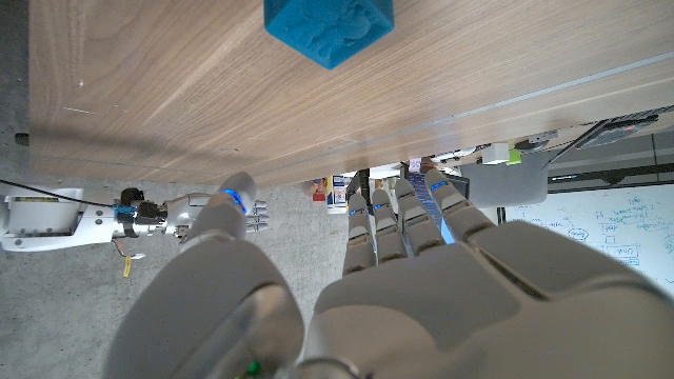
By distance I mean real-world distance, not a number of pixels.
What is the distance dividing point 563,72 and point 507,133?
258 millimetres

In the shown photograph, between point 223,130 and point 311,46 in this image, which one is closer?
point 311,46

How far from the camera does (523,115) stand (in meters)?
0.43

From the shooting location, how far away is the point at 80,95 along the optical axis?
0.928ft

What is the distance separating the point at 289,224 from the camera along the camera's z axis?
127.5 centimetres

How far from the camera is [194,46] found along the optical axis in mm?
217

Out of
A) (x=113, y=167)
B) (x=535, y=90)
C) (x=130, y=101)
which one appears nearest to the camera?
(x=130, y=101)

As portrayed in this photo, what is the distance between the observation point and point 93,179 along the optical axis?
71.9 centimetres

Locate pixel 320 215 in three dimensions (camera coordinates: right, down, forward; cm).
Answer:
(-11.1, 8.2, 147.9)

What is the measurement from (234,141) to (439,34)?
395 millimetres

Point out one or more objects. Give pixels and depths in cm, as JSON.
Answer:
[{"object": "cube", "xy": [329, 28], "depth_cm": 14.2}]

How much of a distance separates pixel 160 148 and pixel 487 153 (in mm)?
1044

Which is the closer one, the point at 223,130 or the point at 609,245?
the point at 223,130

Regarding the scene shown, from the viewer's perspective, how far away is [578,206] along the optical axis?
60.96 inches

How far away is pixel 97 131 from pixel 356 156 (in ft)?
1.71

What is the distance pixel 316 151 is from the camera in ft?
1.88

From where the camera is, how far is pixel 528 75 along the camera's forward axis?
0.982ft

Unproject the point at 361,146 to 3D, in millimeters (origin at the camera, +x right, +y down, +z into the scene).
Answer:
(57, -120, 559)
